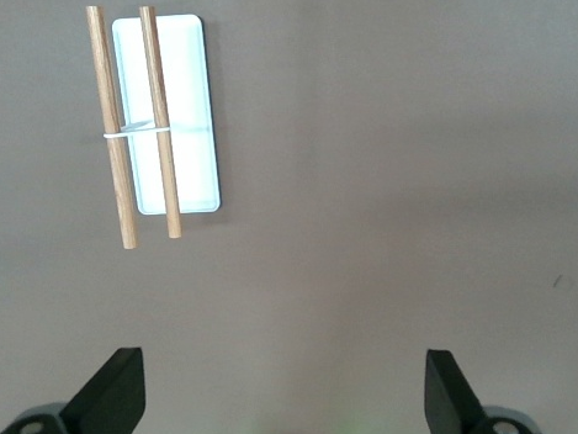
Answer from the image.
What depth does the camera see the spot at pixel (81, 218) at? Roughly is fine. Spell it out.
Twenty-five inches

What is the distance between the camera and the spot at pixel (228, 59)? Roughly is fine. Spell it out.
Twenty-three inches

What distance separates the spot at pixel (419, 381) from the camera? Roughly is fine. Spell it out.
Twenty-seven inches

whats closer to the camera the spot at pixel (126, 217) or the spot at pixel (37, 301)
The spot at pixel (126, 217)

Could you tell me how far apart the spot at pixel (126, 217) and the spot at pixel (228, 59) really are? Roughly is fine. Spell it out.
Nine inches

